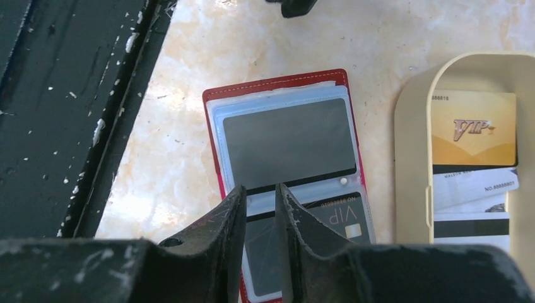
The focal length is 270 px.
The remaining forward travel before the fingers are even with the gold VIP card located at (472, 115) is 2.6 inches.
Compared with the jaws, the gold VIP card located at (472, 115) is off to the right.
